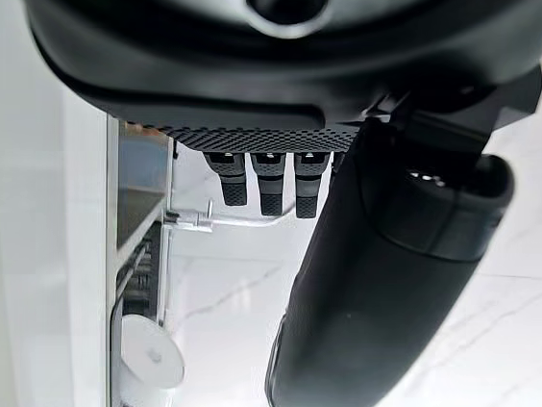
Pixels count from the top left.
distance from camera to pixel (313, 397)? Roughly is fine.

Approx. 8 cm.

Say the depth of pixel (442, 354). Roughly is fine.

Approx. 89 cm.

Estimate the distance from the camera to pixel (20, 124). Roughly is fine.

Approx. 16 cm.

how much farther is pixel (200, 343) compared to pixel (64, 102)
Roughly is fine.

Approx. 66 cm.

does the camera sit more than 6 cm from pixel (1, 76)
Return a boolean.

True

